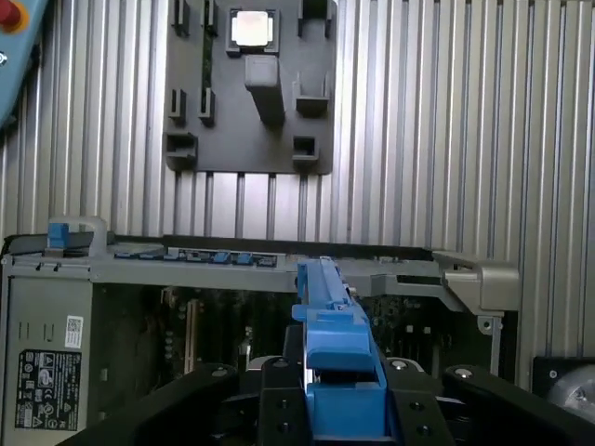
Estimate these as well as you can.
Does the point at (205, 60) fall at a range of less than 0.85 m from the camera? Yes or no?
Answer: Yes.
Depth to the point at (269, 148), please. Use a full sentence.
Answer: The camera sees the point at (269, 148) at a depth of 0.45 m.
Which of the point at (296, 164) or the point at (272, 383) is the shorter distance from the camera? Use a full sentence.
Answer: In this photo, of the point at (296, 164) and the point at (272, 383), the one closer to the camera is the point at (272, 383).
